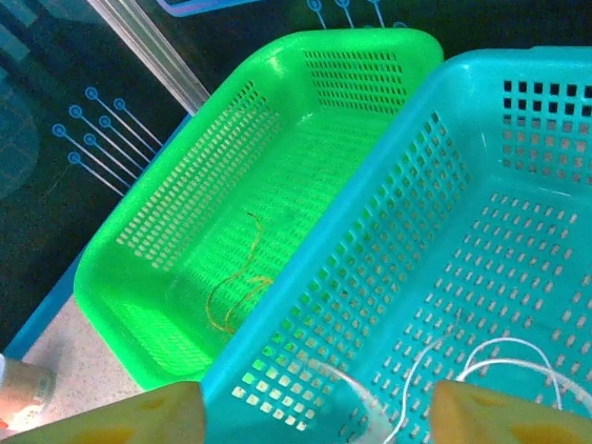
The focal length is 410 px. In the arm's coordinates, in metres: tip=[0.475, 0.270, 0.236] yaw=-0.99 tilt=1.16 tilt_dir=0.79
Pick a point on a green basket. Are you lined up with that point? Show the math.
Green basket: pixel (183, 203)
Where the gripper would land if lowered vertically: below the picture
Offset right in the picture: about -0.243 m
Offset up in the picture: about 0.303 m
Picture right, in the arm's axes = (cos(yaw), sin(yaw)) = (cos(-0.99), sin(-0.99)) = (0.549, -0.836)
Picture up, in the arm's axes = (-sin(yaw), cos(yaw)) = (0.836, 0.549)
Move = offset right * picture right + offset up * picture up = -0.243 * (0.549, -0.836) + 0.303 * (0.836, 0.549) = (0.120, 0.369) m
Goal = tip + move = (0.475, 0.270) + (0.120, 0.369) = (0.595, 0.639) m
Length of the move = sqrt(0.120^2 + 0.369^2) = 0.388 m
Lined up (within 0.02 m)? 0.388 >= 0.02, so no
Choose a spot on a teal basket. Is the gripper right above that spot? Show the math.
Teal basket: pixel (519, 235)
Where the gripper would land if lowered vertically: below the picture
Offset right in the picture: about 0.079 m
Offset up in the picture: about 0.174 m
Picture right, in the arm's axes = (cos(yaw), sin(yaw)) = (cos(-0.99), sin(-0.99)) = (0.549, -0.836)
Picture up, in the arm's axes = (-sin(yaw), cos(yaw)) = (0.836, 0.549)
Move = offset right * picture right + offset up * picture up = 0.079 * (0.549, -0.836) + 0.174 * (0.836, 0.549) = (0.189, 0.029) m
Goal = tip + move = (0.475, 0.270) + (0.189, 0.029) = (0.664, 0.299) m
Length of the move = sqrt(0.189^2 + 0.029^2) = 0.191 m
Lined up (within 0.02 m)? 0.191 >= 0.02, so no
